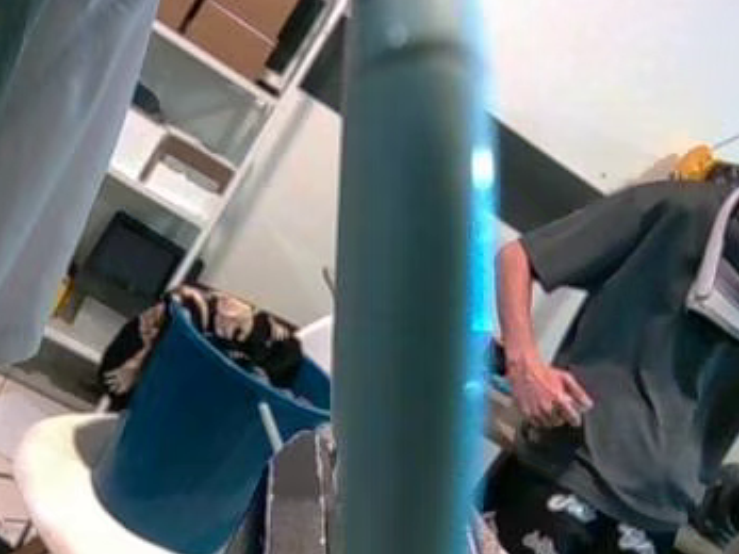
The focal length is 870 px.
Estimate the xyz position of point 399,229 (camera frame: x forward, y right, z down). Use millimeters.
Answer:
(50, 1, -3)

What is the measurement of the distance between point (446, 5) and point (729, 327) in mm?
1383

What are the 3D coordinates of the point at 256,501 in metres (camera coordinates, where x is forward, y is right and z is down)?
(0.086, -0.012, 0.023)

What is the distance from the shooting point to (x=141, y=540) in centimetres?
103.7

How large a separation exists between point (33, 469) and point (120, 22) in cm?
70.2

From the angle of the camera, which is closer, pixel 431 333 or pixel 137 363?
pixel 431 333

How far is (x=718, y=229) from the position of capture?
1337mm

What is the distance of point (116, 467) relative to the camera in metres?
1.067

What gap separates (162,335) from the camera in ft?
3.480

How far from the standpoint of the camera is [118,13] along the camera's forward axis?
0.536 metres

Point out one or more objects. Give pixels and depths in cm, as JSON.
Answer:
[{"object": "person", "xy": [661, 369], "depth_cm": 136.1}]

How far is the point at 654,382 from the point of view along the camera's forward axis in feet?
4.467

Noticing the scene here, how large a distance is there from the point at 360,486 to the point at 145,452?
1.047 meters

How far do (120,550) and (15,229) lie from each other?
0.595 meters

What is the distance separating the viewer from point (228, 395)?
3.326ft

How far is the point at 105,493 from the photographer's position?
106.7 cm

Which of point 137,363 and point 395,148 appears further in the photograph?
point 137,363
